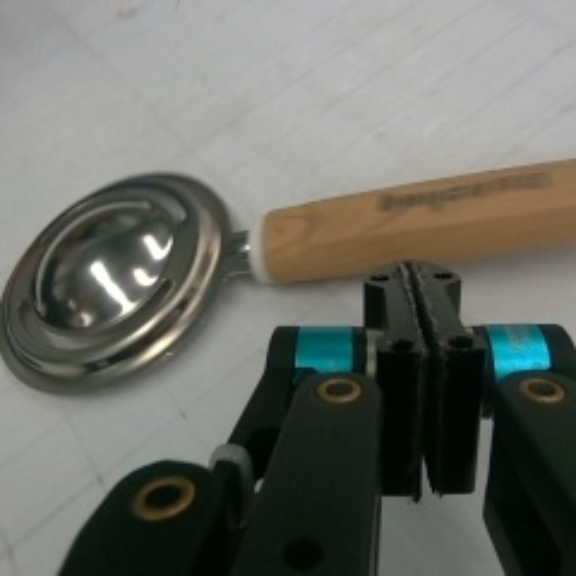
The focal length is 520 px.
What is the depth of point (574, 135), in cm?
15.8
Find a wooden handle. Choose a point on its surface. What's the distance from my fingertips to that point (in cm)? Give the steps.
Where the fingertips would meet: at (394, 317), depth ≈ 11.2 cm
Wooden handle: at (555, 202), depth ≈ 11.9 cm
Ahead = object depth - fingertip depth = 11.9 - 11.2 = 0.7 cm
Right of the fingertips ≈ 3.7 cm
Down from the fingertips ≈ -2.6 cm
Distance = sqrt(ahead^2 + right^2 + down^2) = sqrt(0.7^2 + 3.7^2 + (-2.6)^2) = 4.6 cm
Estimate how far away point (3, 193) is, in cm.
18.1
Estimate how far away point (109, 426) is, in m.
0.130
